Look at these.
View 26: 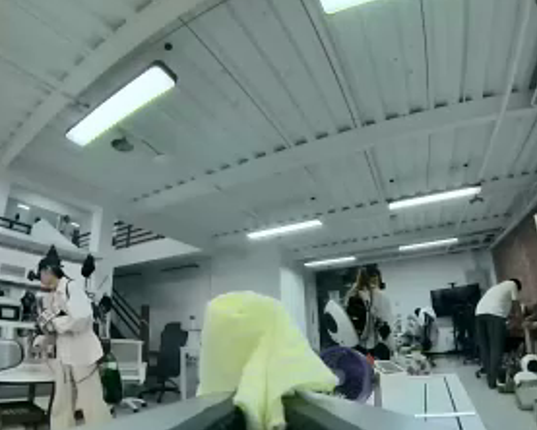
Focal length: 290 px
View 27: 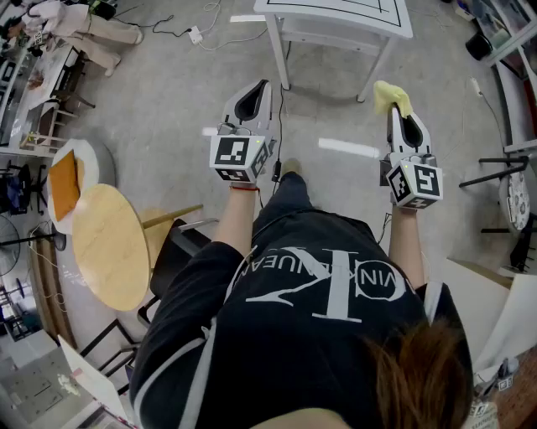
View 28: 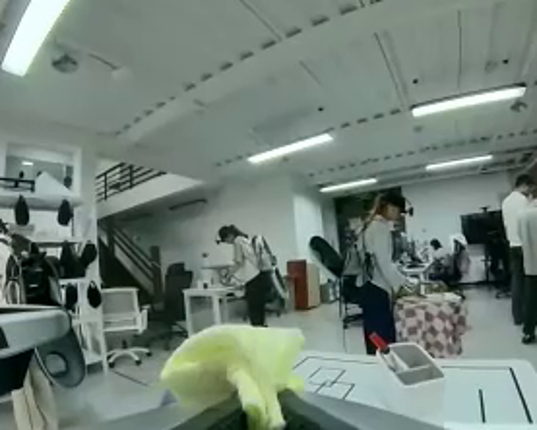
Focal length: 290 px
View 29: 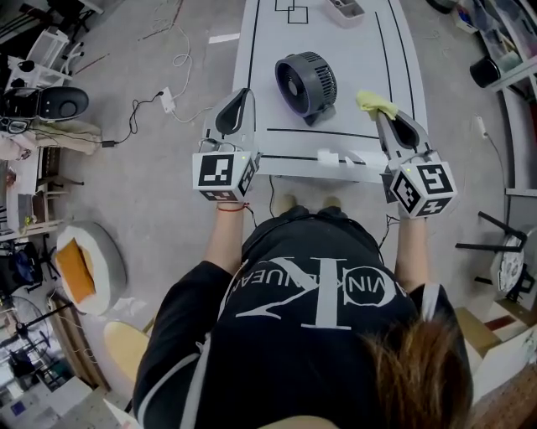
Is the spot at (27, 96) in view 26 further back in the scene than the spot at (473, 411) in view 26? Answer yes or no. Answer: yes
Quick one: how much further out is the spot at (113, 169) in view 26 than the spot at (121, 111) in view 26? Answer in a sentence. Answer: Taking the spot at (121, 111) in view 26 as the reference, the spot at (113, 169) in view 26 is farther away by 147 cm.
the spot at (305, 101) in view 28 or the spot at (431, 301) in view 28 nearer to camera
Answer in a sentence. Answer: Of the spot at (305, 101) in view 28 and the spot at (431, 301) in view 28, the camera is closer to the spot at (431, 301) in view 28.
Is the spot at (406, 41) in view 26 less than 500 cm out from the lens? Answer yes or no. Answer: yes
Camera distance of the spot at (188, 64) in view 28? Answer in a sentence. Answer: Looking through the camera, the spot at (188, 64) in view 28 is about 263 cm away.
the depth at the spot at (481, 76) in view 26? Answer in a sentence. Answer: The z-distance from the camera to the spot at (481, 76) in view 26 is 219 cm.
